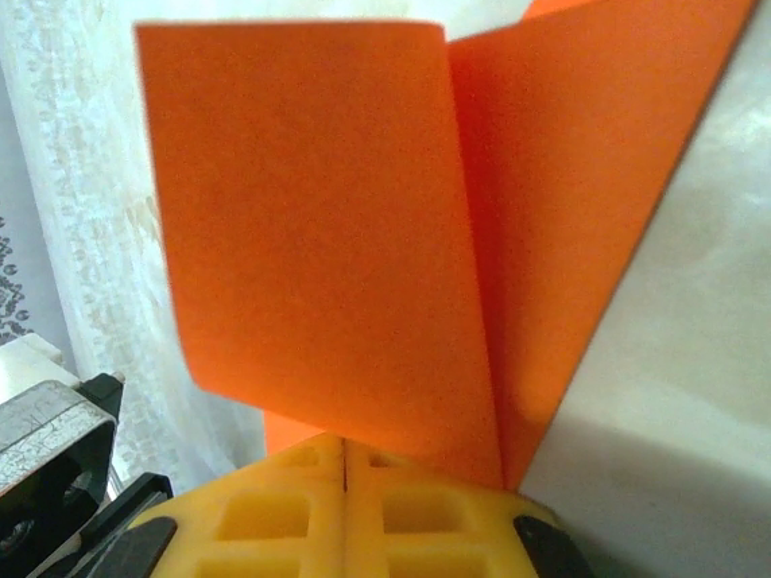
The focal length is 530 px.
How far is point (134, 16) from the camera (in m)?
0.154
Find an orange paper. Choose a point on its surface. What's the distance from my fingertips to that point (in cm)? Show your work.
Where the fingertips would meet: at (343, 460), depth ~ 9.3 cm
Orange paper: at (374, 183), depth ~ 5.9 cm
Ahead = object depth - fingertip depth = 5.9 - 9.3 = -3.4 cm
Right of the fingertips ~ 0.3 cm
Down from the fingertips ~ -4.4 cm
Distance = sqrt(ahead**2 + right**2 + down**2) = sqrt((-3.4)**2 + 0.3**2 + (-4.4)**2) = 5.6 cm
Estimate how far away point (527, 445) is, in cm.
6.5
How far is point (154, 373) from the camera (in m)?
0.252
